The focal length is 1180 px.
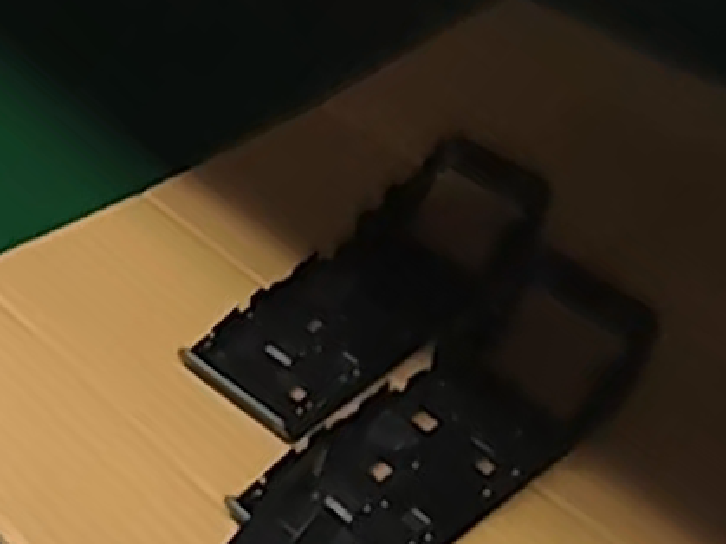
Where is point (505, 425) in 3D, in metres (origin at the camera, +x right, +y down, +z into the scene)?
(0.068, 0.074, 0.582)

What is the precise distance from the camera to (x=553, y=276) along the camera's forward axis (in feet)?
2.10

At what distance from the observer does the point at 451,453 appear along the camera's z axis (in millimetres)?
565

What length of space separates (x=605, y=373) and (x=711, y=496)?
74 millimetres

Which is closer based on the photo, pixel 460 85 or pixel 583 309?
pixel 583 309

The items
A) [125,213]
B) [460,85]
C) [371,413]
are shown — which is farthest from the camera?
[460,85]

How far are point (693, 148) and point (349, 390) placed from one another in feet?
0.88

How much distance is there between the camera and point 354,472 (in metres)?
0.54

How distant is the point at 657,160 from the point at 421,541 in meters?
0.30

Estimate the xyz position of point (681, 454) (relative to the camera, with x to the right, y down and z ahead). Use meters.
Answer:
(0.152, 0.087, 0.585)

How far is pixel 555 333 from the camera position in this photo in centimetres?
61.7

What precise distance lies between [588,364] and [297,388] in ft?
0.48

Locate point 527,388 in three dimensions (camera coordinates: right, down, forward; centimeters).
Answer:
(8.1, 5.8, 60.0)

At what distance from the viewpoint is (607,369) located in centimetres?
59.5

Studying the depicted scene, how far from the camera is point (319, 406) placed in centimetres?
57.5

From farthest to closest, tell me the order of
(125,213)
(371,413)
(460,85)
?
(460,85)
(125,213)
(371,413)

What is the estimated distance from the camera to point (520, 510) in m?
0.56

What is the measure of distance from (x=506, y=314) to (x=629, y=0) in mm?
655

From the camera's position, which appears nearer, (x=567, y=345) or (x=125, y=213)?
(x=567, y=345)

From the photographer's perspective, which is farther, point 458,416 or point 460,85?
point 460,85

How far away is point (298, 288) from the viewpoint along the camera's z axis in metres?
0.64

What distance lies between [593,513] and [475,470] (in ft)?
0.19

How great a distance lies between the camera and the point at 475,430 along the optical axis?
22.73 inches
